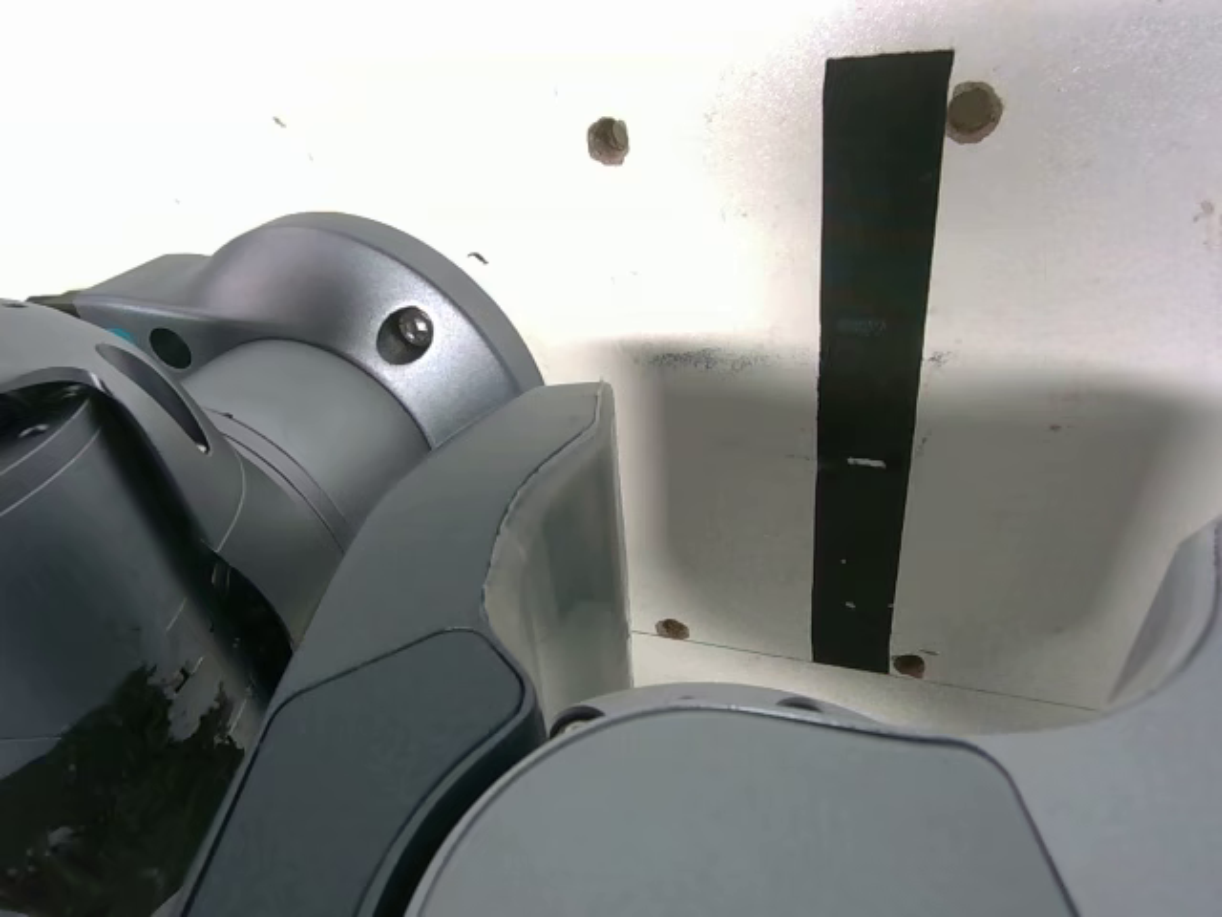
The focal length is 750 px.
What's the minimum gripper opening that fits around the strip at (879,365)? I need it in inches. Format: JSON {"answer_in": 0.8}
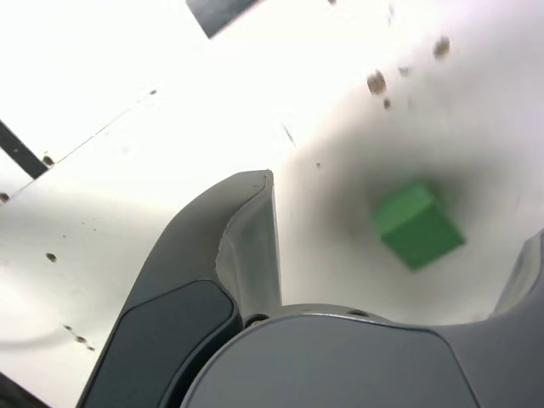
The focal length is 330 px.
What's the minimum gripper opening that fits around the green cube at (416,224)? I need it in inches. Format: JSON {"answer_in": 1.6}
